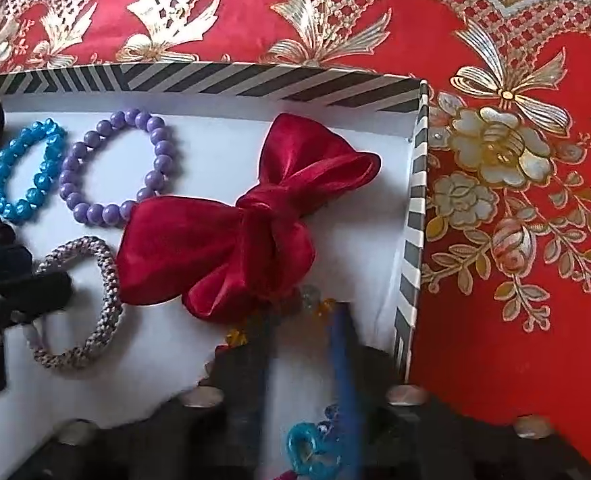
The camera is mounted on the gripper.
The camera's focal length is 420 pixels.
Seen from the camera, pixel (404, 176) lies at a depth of 0.169 m.
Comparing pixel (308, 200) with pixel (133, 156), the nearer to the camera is pixel (308, 200).
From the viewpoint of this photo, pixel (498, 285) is 0.148 m away.
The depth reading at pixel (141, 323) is 0.157 m.
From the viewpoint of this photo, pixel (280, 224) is 0.144 m away.
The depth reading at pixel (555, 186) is 0.163 m.
